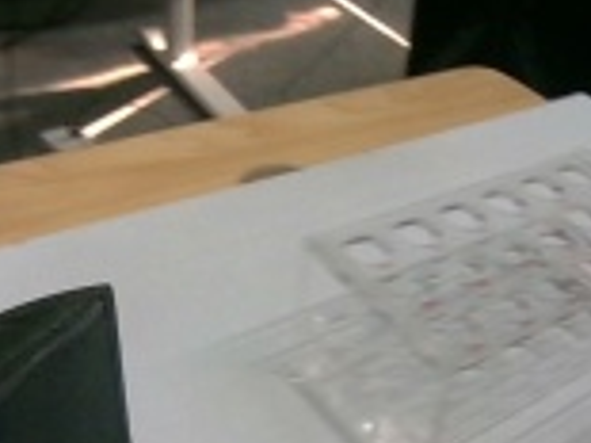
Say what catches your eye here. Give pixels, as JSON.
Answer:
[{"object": "clear rack", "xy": [497, 307]}]

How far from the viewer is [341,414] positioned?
0.330 meters

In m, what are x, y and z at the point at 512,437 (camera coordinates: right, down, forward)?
(0.088, 0.088, 0.324)

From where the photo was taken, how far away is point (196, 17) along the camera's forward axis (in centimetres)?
215.1

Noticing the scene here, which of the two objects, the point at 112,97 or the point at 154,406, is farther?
the point at 112,97

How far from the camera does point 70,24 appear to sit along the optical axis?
2036mm

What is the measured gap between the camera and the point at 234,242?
1.372 feet

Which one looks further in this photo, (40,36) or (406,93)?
(40,36)

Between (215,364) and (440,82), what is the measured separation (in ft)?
1.178

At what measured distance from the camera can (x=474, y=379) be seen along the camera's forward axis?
0.346 m

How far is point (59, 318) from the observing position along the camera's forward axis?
81 millimetres

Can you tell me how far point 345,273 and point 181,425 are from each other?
0.091 metres

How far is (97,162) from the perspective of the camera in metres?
0.503

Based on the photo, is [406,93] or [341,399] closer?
[341,399]

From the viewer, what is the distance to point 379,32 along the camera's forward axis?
7.194 feet

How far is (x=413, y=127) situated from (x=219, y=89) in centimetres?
126.9

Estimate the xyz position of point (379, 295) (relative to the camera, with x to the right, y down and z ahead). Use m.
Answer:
(0.029, 0.026, 0.282)

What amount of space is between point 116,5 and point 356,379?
194.9 centimetres
